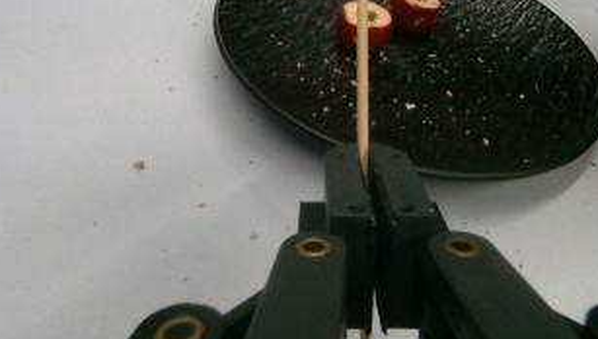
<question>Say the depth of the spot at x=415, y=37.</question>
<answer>9.5 inches.</answer>
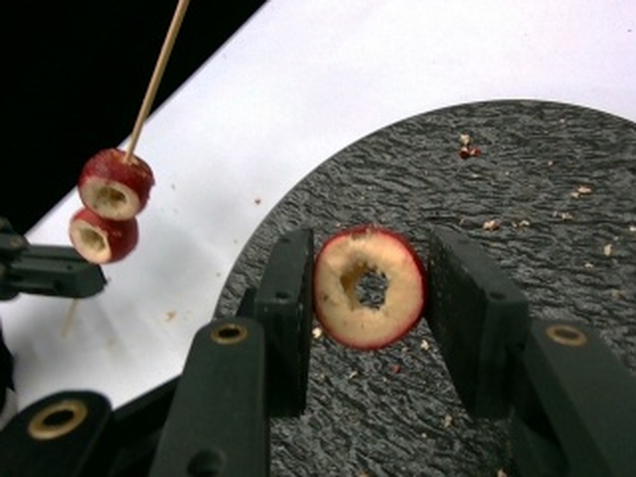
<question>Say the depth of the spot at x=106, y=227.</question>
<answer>8.1 inches.</answer>
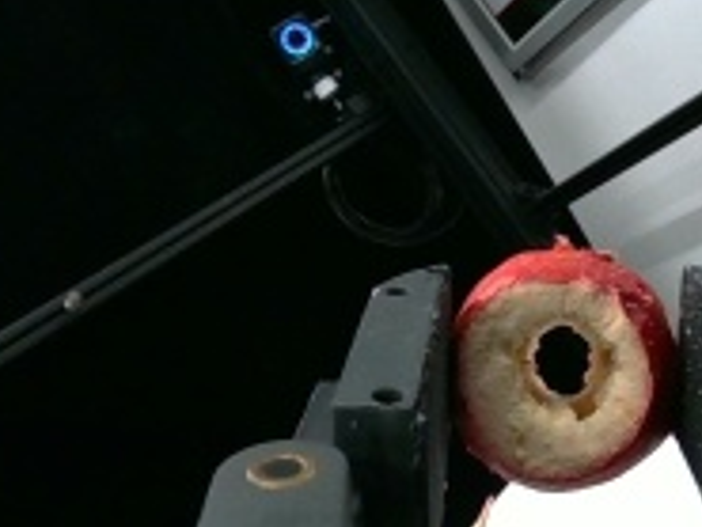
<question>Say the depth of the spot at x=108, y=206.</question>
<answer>54.0 inches.</answer>
